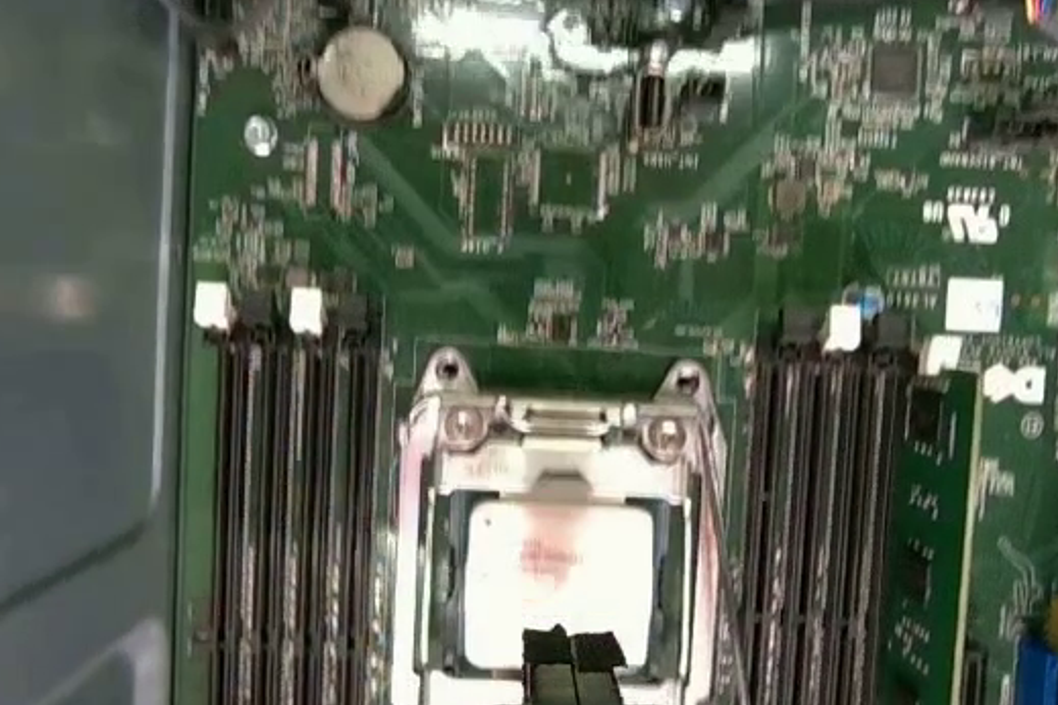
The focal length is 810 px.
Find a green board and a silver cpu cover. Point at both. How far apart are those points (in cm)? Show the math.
Green board: at (577, 251), depth ≈ 18.8 cm
Silver cpu cover: at (551, 510), depth ≈ 18.2 cm
Offset across the image ≈ 5.9 cm
Depth offset = 18.8 - 18.2 = 0.6 cm
Straight-line distance = sqrt(offset across the image^2 + depth offset^2) = sqrt(5.9^2 + 0.6^2) = 5.9 cm
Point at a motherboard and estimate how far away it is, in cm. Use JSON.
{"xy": [688, 316], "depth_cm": 18.8}
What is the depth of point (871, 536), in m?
0.19
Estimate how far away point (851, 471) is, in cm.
18.6
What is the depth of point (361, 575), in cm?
19.0
